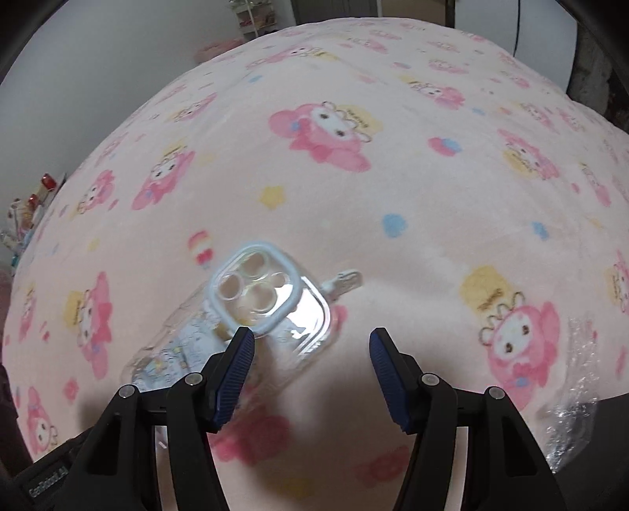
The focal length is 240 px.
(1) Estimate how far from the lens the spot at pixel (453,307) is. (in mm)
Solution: 129
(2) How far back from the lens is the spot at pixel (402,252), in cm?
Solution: 14.5
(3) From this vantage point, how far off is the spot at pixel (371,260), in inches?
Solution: 5.7
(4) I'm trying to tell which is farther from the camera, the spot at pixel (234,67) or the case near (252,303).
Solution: spot at pixel (234,67)
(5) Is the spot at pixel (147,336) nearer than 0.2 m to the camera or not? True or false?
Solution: true
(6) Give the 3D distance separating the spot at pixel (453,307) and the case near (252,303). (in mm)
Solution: 123
